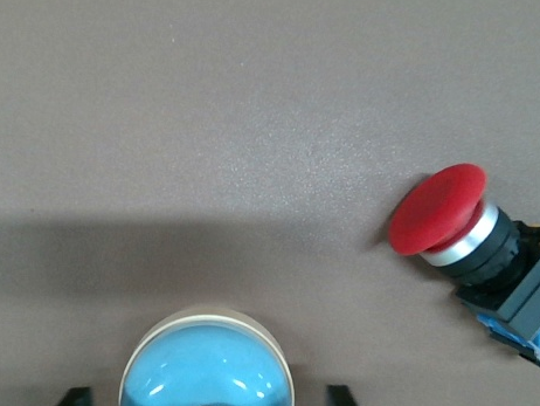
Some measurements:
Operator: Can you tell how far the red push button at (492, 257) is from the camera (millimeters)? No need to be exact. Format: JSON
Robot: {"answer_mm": 144}
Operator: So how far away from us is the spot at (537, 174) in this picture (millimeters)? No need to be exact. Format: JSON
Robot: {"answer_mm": 179}
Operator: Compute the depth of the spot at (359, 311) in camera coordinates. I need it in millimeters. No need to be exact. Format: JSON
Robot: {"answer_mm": 171}
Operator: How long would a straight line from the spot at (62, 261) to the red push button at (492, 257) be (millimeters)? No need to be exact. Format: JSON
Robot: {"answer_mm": 147}
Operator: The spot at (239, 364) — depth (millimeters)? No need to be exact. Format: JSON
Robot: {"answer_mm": 137}
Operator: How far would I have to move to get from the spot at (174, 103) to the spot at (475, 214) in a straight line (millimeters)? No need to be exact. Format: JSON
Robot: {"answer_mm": 108}
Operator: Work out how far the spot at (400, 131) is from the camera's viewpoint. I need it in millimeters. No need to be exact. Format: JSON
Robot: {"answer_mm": 174}
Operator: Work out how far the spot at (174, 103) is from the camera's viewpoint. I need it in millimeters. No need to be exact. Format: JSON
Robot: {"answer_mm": 165}
